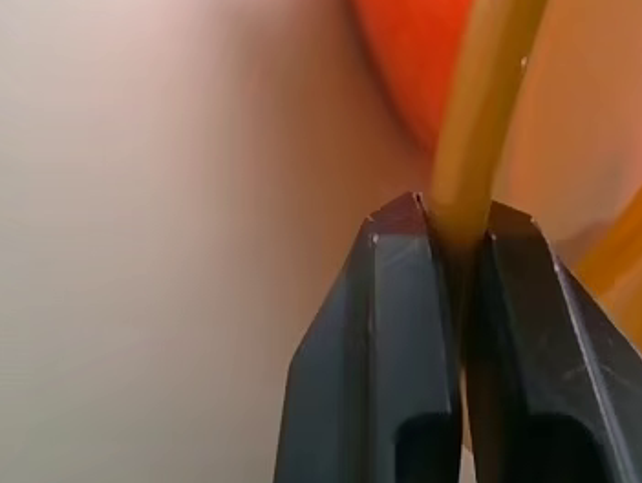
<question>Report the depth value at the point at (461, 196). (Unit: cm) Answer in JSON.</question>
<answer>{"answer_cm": 8.0}</answer>
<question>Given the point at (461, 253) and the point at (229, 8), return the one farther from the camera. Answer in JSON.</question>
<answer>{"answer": "point at (229, 8)"}</answer>
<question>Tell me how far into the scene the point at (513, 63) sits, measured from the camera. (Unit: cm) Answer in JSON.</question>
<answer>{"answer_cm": 7.2}</answer>
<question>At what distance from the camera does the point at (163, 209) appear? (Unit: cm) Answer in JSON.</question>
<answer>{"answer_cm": 13.1}</answer>
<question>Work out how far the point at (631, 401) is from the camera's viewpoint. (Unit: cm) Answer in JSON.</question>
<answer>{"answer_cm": 6.3}</answer>
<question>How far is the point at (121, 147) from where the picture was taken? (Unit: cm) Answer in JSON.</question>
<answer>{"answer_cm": 12.8}</answer>
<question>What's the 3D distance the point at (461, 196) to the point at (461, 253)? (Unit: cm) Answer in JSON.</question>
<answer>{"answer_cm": 0.7}</answer>
